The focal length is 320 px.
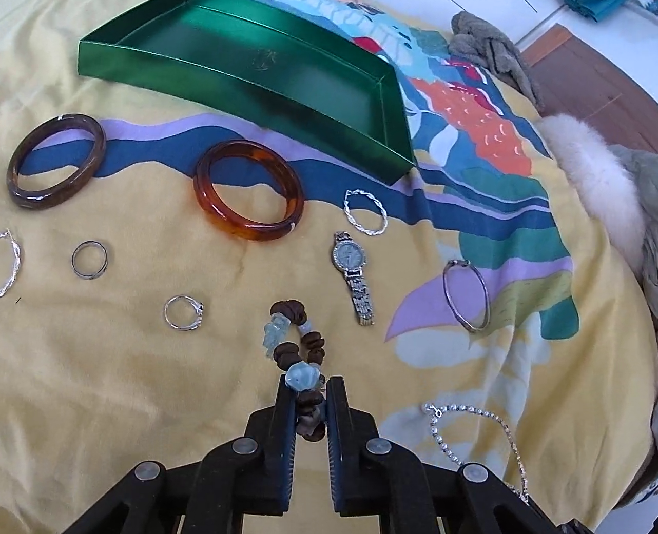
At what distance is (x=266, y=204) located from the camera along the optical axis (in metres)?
0.201

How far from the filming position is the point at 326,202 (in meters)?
0.229

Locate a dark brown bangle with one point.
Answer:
(56,159)

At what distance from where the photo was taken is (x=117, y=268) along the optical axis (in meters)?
0.136

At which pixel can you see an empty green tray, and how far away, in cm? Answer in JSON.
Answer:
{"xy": [181, 44], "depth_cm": 23.0}

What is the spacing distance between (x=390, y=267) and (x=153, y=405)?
0.180 meters

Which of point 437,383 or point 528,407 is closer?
point 437,383

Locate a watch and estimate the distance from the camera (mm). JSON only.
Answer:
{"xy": [352, 272], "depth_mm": 211}

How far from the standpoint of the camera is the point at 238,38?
27.8 cm

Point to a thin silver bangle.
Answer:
(466,294)

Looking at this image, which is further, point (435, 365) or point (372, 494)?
point (435, 365)

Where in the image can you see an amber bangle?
(248, 197)

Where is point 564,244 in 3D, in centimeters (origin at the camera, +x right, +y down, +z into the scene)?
(28.8, -3.6, 30.9)

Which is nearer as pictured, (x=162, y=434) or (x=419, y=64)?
(x=162, y=434)

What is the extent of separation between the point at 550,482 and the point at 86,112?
18.44 inches

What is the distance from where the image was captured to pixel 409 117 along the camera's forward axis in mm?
358

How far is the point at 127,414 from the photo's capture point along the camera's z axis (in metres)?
0.109

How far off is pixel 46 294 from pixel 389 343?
0.663 feet

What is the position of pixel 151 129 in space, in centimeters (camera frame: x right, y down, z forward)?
(-11.7, -9.7, 17.6)

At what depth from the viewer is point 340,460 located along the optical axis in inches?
2.83

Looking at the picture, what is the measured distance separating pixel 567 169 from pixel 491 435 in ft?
1.484

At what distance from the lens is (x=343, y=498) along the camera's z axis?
0.195 ft
